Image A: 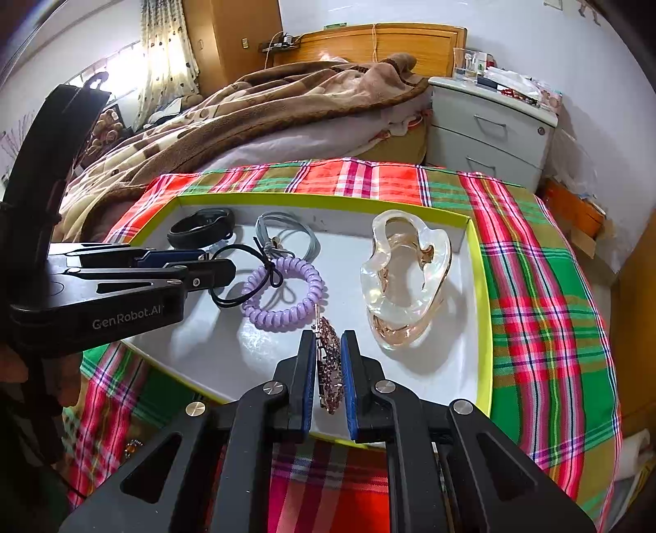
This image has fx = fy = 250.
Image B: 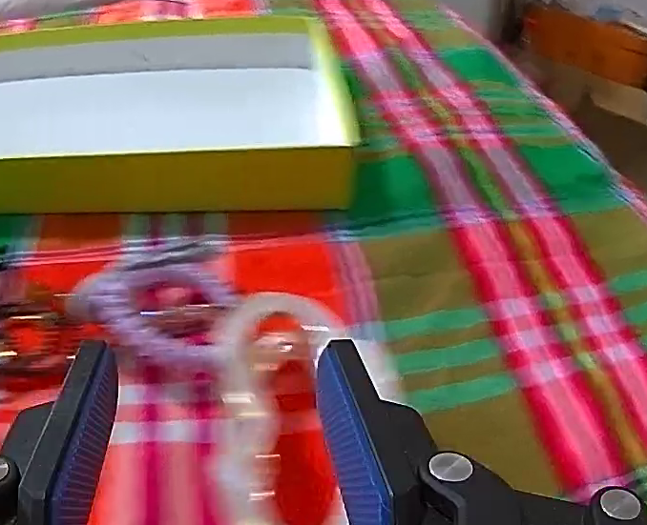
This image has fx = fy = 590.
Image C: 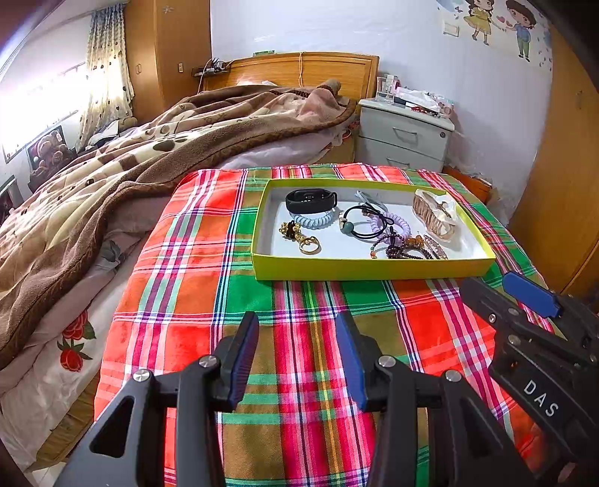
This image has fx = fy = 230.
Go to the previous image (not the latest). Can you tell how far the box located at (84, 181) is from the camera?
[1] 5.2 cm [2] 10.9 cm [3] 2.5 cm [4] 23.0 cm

[4]

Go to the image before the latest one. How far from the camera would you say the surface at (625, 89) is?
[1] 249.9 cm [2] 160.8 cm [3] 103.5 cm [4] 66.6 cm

[3]

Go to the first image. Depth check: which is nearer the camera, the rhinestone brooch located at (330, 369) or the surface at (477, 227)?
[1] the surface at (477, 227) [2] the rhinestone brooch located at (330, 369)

[2]

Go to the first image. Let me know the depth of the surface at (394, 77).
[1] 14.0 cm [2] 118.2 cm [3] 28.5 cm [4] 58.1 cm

[4]

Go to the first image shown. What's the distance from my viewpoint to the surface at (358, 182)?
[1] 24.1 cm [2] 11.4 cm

[1]

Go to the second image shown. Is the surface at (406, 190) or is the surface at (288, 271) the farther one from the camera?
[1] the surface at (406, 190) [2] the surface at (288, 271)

[1]

